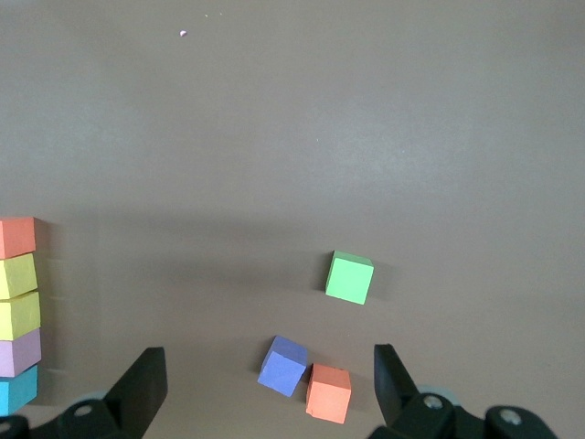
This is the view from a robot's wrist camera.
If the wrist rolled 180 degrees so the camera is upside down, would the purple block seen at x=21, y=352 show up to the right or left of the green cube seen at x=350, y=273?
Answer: Right
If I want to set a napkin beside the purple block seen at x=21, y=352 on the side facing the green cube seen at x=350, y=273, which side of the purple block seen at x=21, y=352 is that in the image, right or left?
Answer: Right
